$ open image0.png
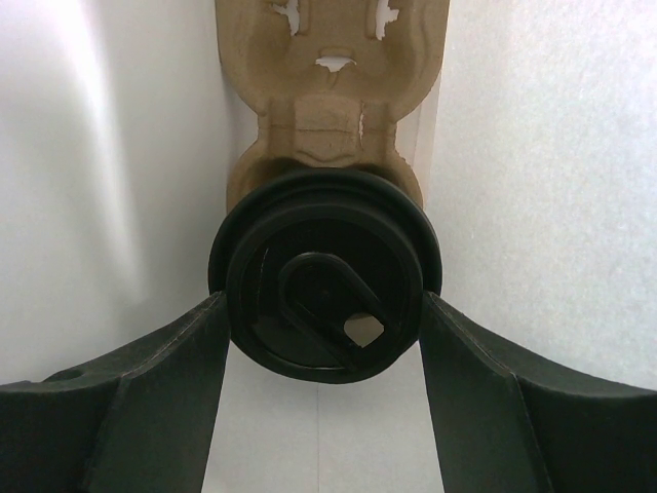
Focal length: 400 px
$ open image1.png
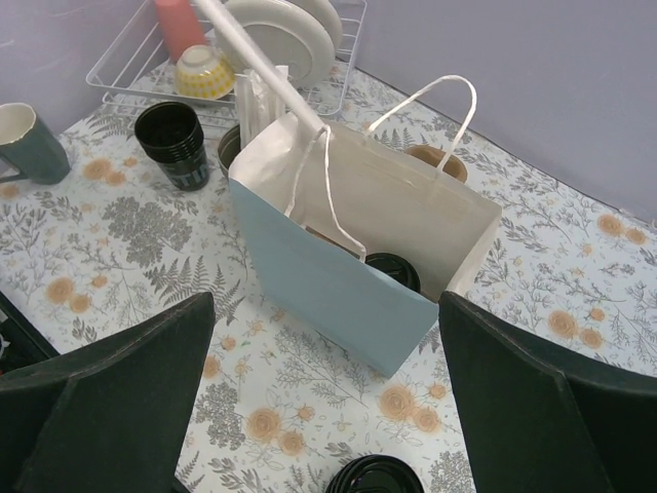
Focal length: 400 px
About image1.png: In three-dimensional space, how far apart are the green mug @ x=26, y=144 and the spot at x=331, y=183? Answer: Between the green mug @ x=26, y=144 and the spot at x=331, y=183, the distance is 46.8 cm.
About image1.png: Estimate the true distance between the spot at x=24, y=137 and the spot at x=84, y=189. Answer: The actual distance between the spot at x=24, y=137 and the spot at x=84, y=189 is close to 11.7 cm.
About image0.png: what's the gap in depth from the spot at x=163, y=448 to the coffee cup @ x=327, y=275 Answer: Subtracting the depth of the spot at x=163, y=448 from that of the coffee cup @ x=327, y=275 gives 5.4 cm.
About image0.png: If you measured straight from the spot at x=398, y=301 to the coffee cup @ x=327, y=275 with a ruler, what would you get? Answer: The 3D distance between the spot at x=398, y=301 and the coffee cup @ x=327, y=275 comes to 2.7 cm.
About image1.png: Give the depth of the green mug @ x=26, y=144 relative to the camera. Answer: In camera coordinates, the green mug @ x=26, y=144 has a depth of 58.0 cm.
